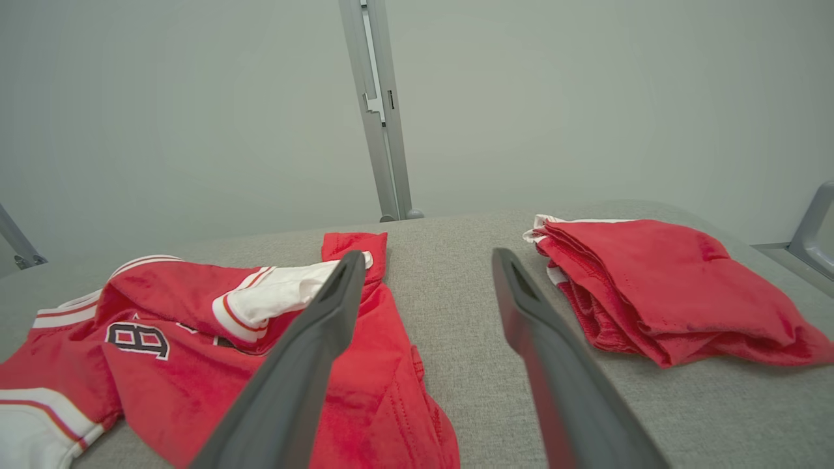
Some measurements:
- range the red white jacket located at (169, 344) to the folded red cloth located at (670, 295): 14.7in
